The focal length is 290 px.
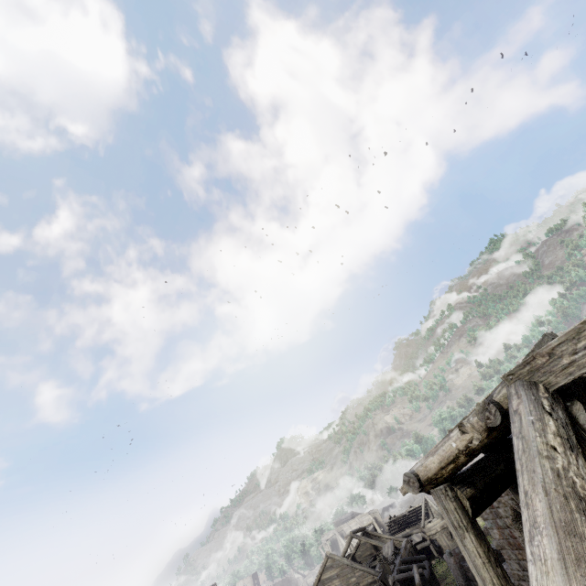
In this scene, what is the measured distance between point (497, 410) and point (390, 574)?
103 feet

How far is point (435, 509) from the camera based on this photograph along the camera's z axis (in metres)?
44.8

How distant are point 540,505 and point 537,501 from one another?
0.05 m

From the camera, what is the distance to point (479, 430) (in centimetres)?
412

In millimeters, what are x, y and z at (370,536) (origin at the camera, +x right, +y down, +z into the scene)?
(9762, 30673, 36969)

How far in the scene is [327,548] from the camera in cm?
5581

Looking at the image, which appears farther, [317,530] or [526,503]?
[317,530]

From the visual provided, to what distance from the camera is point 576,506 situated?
2.11 meters

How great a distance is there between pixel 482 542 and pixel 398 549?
3715cm

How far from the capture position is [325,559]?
26.4m

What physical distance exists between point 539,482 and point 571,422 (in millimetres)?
1181

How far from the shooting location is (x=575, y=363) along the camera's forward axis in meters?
3.22

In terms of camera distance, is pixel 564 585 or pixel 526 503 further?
pixel 526 503

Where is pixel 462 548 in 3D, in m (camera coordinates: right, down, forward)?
(2.42, 3.65, 4.18)

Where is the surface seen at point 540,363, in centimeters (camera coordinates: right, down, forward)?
(293, 83, 346)

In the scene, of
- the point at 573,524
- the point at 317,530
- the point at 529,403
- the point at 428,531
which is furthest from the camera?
the point at 317,530

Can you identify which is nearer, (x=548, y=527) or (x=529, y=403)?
(x=548, y=527)

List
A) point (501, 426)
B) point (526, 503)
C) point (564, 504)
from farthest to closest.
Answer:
point (501, 426) > point (526, 503) > point (564, 504)

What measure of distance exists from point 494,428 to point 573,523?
7.18 ft

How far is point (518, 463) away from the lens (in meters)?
2.72

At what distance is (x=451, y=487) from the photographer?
14.8 feet

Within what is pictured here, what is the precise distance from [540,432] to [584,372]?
0.99 meters

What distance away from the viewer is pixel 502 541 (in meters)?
16.8
